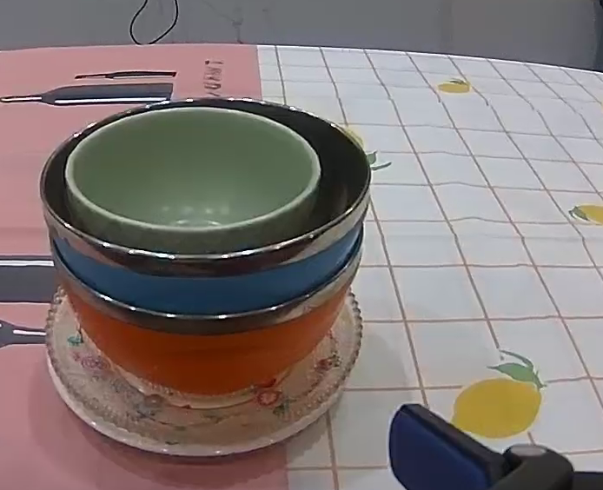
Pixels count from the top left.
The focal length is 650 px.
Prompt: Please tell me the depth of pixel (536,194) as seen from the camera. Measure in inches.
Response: Estimated at 18.7 in.

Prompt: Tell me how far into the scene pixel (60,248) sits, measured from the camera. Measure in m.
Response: That's 0.216 m.

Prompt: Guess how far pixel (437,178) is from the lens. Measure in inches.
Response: Around 18.8 in.

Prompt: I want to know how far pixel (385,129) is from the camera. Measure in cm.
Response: The depth is 53.6 cm.

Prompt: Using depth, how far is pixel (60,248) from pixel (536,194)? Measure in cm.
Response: It's about 37.2 cm.

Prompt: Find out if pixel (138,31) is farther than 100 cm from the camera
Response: Yes.

